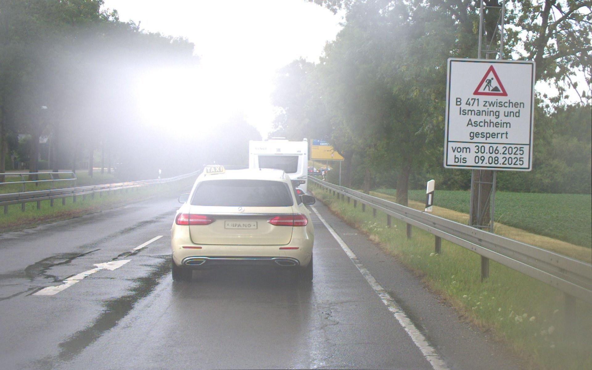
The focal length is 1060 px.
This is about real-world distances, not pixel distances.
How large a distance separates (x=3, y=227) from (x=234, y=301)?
556 inches

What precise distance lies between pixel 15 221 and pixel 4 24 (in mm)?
35527

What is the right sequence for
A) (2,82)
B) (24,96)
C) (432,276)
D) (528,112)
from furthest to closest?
(24,96), (2,82), (528,112), (432,276)

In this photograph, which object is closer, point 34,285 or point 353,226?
point 34,285

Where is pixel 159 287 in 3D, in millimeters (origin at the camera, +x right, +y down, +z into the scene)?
(-1643, 1288, 12949)

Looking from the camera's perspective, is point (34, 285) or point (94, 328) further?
point (34, 285)

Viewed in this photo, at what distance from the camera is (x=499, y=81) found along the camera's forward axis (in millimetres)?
24032

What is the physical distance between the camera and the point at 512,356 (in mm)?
8566

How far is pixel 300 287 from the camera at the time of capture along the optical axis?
12.9 meters

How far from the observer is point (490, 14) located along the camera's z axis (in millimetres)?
29358

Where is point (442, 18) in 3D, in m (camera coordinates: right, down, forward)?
(3.81, -4.17, 27.18)

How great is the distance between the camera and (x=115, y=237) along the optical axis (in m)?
22.7

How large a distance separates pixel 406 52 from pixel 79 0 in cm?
4469

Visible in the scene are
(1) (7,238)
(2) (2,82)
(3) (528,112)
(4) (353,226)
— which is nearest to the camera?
(1) (7,238)

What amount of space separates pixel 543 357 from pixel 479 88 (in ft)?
54.3

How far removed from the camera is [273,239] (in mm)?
12845

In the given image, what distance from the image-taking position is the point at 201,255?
12718 mm

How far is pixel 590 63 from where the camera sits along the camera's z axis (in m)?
26.3

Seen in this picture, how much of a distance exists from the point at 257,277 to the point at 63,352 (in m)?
4.23

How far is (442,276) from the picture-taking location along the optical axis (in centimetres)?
1379

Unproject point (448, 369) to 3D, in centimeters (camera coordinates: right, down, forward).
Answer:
(117, 141, 799)

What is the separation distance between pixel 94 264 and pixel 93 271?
1173 mm

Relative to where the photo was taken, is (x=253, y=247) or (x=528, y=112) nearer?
(x=253, y=247)
